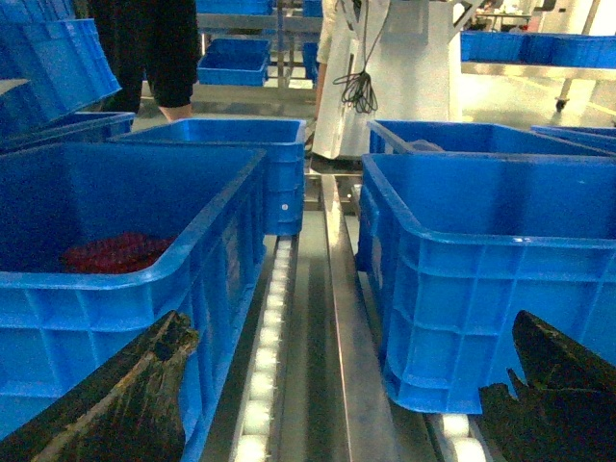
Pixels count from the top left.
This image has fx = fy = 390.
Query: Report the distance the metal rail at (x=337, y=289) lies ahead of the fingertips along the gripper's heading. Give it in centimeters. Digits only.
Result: 32.7
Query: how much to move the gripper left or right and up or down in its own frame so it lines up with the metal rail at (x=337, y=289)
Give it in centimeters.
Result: right by 1.7 / down by 24.2
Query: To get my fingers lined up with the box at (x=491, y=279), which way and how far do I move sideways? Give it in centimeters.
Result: right by 11.6
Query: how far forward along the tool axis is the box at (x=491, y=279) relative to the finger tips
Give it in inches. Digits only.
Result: 5.9
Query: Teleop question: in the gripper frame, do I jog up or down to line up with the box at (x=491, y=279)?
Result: down
